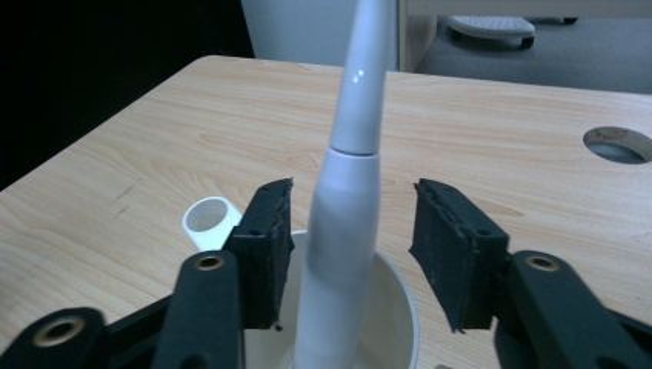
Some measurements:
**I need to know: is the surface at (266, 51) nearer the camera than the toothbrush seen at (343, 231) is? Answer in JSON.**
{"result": false}

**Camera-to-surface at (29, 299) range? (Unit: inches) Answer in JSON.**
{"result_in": 9.9}

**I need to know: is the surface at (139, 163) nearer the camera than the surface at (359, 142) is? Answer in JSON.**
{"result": false}

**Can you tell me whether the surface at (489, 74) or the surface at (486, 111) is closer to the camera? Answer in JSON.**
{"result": "surface at (486, 111)"}

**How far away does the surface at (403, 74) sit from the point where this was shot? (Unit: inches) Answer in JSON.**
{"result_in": 15.9}

